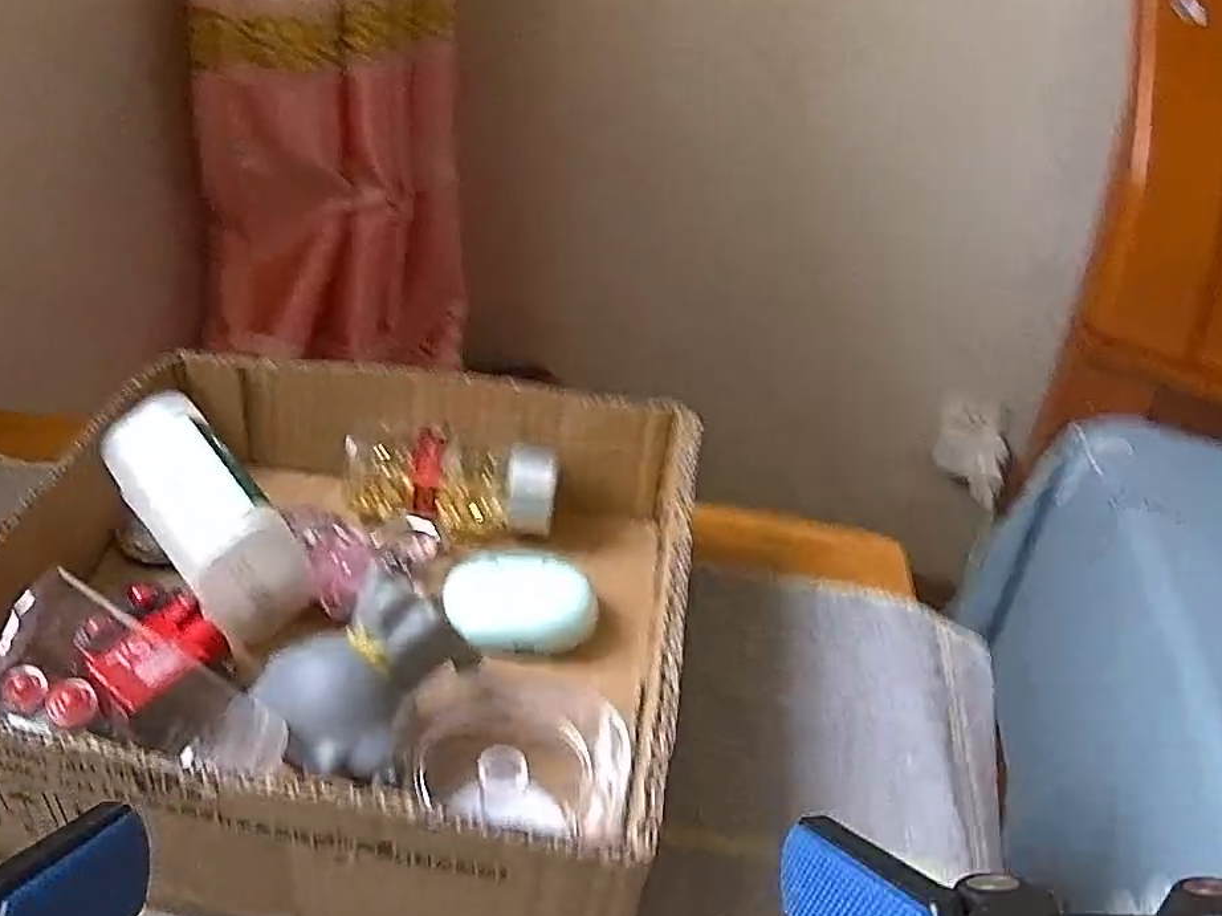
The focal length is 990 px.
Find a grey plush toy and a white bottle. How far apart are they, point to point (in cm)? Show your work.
Grey plush toy: at (337, 688), depth ≈ 31.4 cm
White bottle: at (225, 538), depth ≈ 33.7 cm
Gap across the image ≈ 6.5 cm
Depth gap = 33.7 - 31.4 = 2.3 cm
Straight-line distance = √(gap across the image² + depth gap²) = √(6.5² + 2.3²) = 6.9 cm
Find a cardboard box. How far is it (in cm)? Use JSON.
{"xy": [337, 862], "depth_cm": 26.5}
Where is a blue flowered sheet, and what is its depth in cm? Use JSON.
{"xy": [1190, 695], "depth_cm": 56.3}
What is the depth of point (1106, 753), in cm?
65.9
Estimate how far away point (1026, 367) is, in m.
1.034
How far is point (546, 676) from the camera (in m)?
0.377
